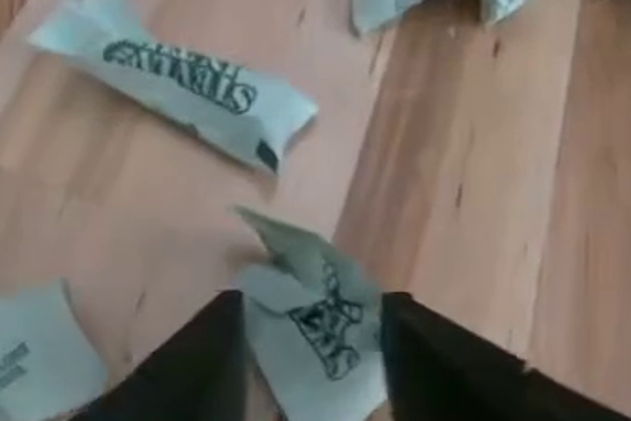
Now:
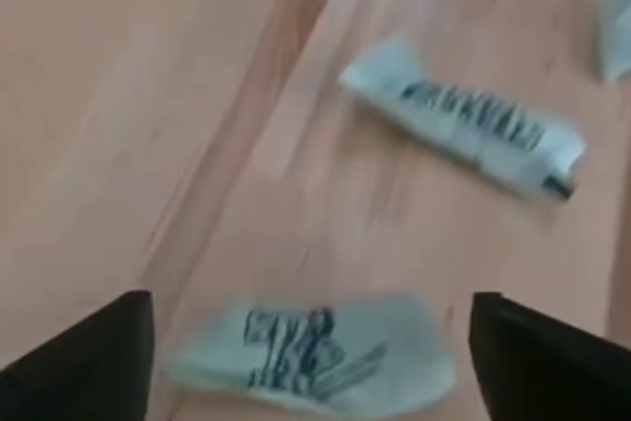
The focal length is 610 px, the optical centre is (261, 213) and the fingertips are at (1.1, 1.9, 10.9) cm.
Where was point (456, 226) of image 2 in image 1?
[165, 200]
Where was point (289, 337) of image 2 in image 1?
out of view
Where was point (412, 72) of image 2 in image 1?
[116, 30]
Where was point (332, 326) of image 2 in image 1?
out of view
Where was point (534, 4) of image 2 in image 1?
out of view
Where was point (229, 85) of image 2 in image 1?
out of view
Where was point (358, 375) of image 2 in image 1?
[4, 377]
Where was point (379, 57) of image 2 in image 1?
[81, 13]
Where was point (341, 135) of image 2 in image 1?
[55, 100]
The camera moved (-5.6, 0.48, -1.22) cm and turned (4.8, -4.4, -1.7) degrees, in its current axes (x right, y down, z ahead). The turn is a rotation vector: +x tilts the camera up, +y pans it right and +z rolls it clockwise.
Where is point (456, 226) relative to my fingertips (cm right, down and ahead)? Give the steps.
Match in image 1: (165, 200)
Lens distortion: small
Corrected for the turn = (165, 200) rotated by (-4.8, 4.4, 1.7) degrees = (212, 249)
Parallax in x = 212 − 456 = -244 px
Pixels from centre = 212 − 261 = -49 px
Depth = (focal length × move right − pixels from centre × move ahead) / parallax = (610 × (-5.6) − (-49) × (-1.22)) / (-244) = (-3416 − 59.78) / (-244) = -3475.78 / (-244) = 14.2 cm
Right of the camera = (x − centre x) × depth / focal length = (456 − 261) × 14.2 / 610 = 4.5 cm
Down from the camera = (y − centre y) × depth / focal length = (226 − 213) × 14.2 / 610 = 0.3 cm
Offset = (right, down, depth) − fingertips = (4.5, 0.3, 14.2) − (1.1, 1.9, 10.9) = (3.4, -1.6, 3.3) cm
Between the fingers? no
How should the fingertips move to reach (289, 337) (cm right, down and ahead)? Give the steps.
Match in image 1: out of view, so can't triangulate
Depth by eye ≈ 11.9 cm
Right of the camera = (x − centre x) × depth / focal length = (289 − 261) × 11.9 / 610 = 0.5 cm
Down from the camera = (y − centre y) × depth / focal length = (337 − 213) × 11.9 / 610 = 2.4 cm
Offset = (right, down, depth) − fingertips = (0.5, 2.4, 11.9) − (1.1, 1.9, 10.9) = (-0.6, 0.5, 1.0) cm
Between the fingers? maybe
